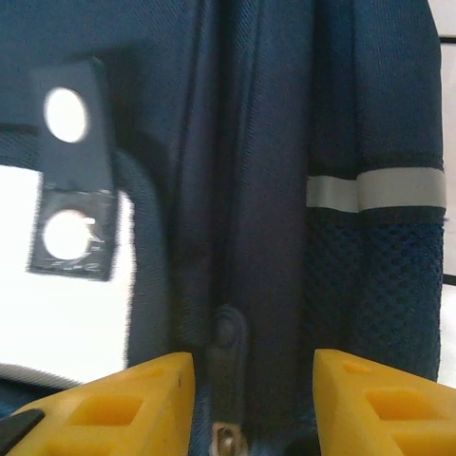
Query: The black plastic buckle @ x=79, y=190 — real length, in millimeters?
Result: 56
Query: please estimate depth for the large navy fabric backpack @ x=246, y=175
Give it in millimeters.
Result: 102
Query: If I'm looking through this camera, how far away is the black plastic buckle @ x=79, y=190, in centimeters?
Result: 10.2
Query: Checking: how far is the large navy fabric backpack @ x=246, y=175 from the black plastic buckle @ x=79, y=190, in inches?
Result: 1.8
